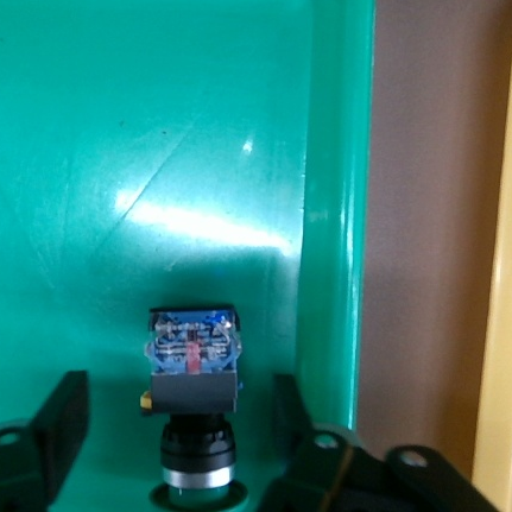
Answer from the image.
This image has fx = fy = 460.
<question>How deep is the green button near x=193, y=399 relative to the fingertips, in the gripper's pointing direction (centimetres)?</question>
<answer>0.9</answer>
